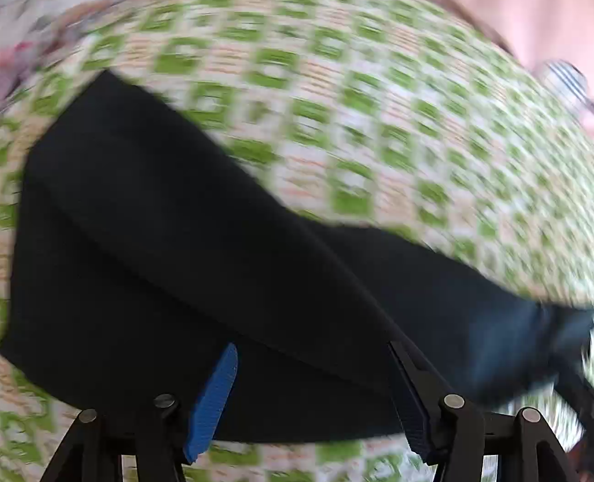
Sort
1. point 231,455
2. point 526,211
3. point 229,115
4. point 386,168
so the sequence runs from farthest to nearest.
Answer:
point 526,211
point 386,168
point 229,115
point 231,455

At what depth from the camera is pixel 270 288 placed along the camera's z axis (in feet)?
0.588

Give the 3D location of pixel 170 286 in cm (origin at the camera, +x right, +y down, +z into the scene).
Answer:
(-8.1, 2.7, 16.7)

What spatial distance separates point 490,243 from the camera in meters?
0.256

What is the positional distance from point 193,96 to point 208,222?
0.375 feet

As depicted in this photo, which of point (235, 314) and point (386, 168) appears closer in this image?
point (235, 314)

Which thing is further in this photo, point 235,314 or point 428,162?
point 428,162

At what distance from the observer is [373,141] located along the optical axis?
23.7 centimetres

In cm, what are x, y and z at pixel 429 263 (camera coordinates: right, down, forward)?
(10.9, 1.7, 21.6)

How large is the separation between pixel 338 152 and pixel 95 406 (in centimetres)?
27.6

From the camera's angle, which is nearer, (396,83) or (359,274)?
(359,274)

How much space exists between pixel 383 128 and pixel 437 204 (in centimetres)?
8.8

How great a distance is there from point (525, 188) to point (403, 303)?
287mm

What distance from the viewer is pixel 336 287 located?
187mm

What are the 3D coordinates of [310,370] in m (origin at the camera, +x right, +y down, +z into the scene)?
(0.009, 0.089, 0.180)

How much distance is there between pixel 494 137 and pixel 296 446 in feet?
1.336

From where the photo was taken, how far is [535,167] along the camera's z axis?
0.306 m

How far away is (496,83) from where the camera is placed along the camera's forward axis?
0.278 m

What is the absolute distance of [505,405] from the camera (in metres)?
0.217

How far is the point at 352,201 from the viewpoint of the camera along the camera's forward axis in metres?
0.224

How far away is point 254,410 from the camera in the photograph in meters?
0.167

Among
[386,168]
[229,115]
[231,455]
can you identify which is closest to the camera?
[231,455]

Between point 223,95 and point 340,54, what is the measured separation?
12.2 cm
